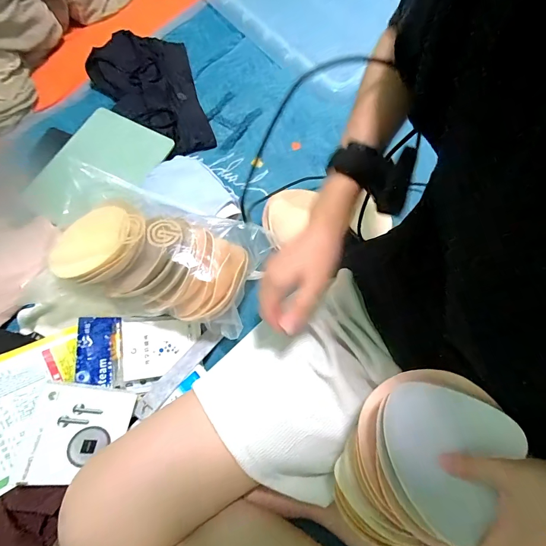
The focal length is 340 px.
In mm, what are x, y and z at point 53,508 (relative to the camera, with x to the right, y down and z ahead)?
(-238, 256, 367)

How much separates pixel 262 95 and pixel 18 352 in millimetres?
629

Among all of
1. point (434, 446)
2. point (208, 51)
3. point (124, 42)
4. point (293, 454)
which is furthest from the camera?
point (208, 51)

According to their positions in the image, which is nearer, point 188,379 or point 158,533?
point 158,533

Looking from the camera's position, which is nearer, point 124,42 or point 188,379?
point 188,379

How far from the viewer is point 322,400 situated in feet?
1.25

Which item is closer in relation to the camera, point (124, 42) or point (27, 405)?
point (27, 405)

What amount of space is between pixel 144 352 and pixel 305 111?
0.56 meters

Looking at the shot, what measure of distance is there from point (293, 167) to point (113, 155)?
0.33 meters

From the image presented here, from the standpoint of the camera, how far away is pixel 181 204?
0.53 metres

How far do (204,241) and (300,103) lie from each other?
1.443 ft

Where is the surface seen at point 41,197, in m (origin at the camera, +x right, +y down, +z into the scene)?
(-0.398, -0.130, 0.582)

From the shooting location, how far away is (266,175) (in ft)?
2.06

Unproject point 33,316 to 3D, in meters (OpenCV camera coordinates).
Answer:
(-0.338, 0.062, 0.478)

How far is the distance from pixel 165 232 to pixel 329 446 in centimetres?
32.1

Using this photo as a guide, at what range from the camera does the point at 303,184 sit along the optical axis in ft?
1.90

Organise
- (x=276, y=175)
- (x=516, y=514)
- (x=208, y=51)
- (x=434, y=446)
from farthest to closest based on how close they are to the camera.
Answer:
(x=208, y=51) → (x=276, y=175) → (x=434, y=446) → (x=516, y=514)

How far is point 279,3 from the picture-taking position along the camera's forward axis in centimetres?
80.3

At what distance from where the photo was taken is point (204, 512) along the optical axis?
0.34m

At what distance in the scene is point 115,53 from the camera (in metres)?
0.70

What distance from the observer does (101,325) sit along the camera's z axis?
0.46 m

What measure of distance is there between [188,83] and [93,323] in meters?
0.55

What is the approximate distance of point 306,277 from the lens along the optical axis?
348 millimetres
